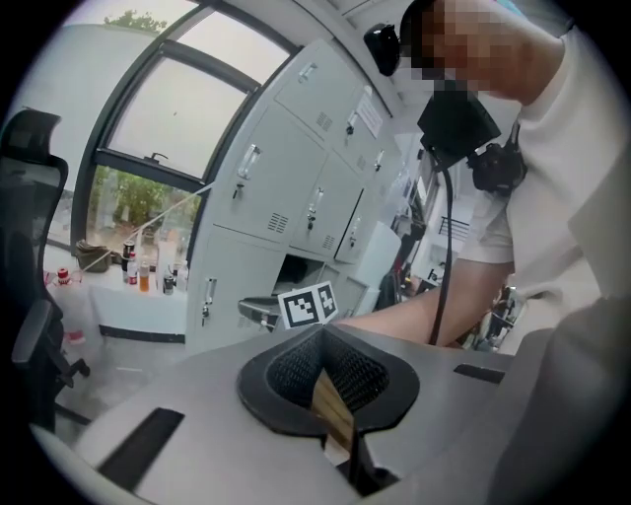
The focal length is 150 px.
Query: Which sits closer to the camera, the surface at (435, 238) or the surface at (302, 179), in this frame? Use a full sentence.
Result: Comparing the surface at (435, 238) and the surface at (302, 179), the smaller distance from the camera belongs to the surface at (302, 179).
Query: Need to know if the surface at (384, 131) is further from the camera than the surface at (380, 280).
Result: Nope.
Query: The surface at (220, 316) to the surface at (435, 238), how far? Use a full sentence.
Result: The distance separating the surface at (220, 316) and the surface at (435, 238) is roughly 261.5 inches.
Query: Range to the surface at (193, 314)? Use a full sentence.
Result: The distance between the camera and the surface at (193, 314) comes out to 16.7 inches.
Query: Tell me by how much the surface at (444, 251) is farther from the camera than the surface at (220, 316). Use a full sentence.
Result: Subtracting the depth of the surface at (220, 316) from that of the surface at (444, 251) gives 162.6 inches.
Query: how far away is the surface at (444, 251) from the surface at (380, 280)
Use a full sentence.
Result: The distance of the surface at (380, 280) from the surface at (444, 251) is about 208.6 inches.
